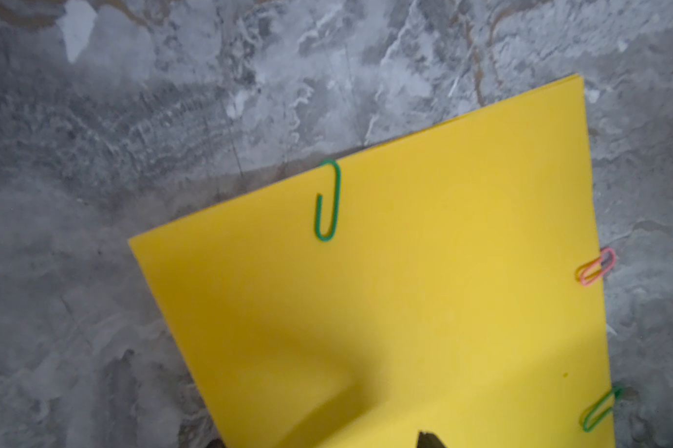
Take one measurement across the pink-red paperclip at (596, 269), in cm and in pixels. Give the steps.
Real span ≈ 1.9 cm
Edge pixels: (582, 285), (614, 250)
Apparent span = √((614 - 582)² + (285 - 250)²) = 47 px
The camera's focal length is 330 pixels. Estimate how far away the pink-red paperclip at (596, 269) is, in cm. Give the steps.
Distance from the camera = focal length × real span / apparent span = 330 × 1.9 / 47 = 13.3 cm
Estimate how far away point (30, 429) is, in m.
0.086
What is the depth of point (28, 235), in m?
0.079
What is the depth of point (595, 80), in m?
0.113
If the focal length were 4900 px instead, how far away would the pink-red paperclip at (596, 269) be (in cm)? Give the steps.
Distance from the camera = focal length × real span / apparent span = 4900 × 1.9 / 47 = 198.1 cm
